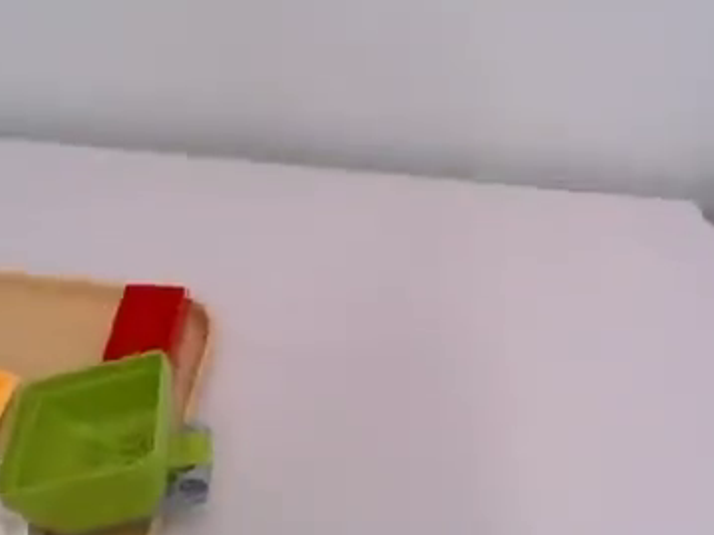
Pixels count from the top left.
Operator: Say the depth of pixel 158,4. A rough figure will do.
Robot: The image puts pixel 158,4 at a depth of 53 cm.
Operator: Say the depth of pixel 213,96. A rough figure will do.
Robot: The image puts pixel 213,96 at a depth of 57 cm.
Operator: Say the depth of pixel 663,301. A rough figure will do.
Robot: The image puts pixel 663,301 at a depth of 47 cm.
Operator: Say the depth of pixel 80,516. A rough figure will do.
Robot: The image puts pixel 80,516 at a depth of 29 cm.
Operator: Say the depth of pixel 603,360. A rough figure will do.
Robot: The image puts pixel 603,360 at a depth of 43 cm.
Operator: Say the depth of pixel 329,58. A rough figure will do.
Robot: The image puts pixel 329,58 at a depth of 55 cm.
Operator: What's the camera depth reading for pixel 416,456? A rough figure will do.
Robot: Relative to the camera, pixel 416,456 sits at a depth of 37 cm.
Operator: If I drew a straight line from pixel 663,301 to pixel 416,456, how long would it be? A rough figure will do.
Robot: A straight line from pixel 663,301 to pixel 416,456 would be 20 cm long.
